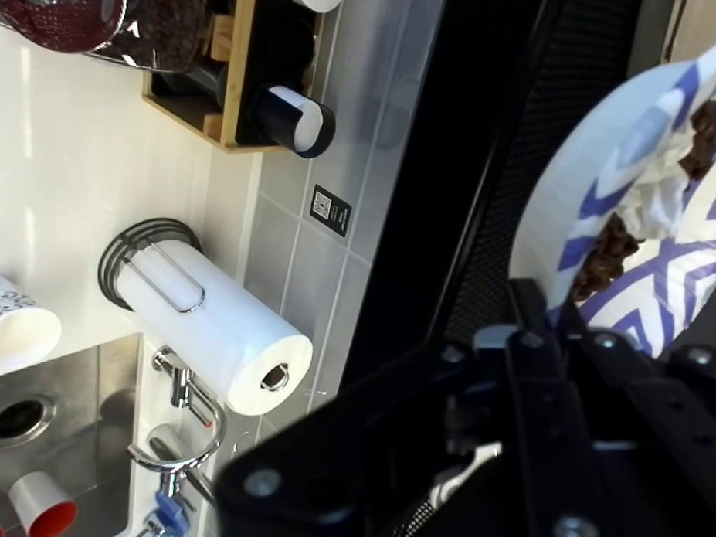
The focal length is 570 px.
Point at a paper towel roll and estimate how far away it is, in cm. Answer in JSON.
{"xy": [243, 348], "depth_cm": 74.0}
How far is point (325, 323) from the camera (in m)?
0.882
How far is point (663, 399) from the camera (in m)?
0.099
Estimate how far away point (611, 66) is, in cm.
28.7
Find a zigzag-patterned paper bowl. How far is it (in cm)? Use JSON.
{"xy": [555, 234], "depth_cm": 15.4}
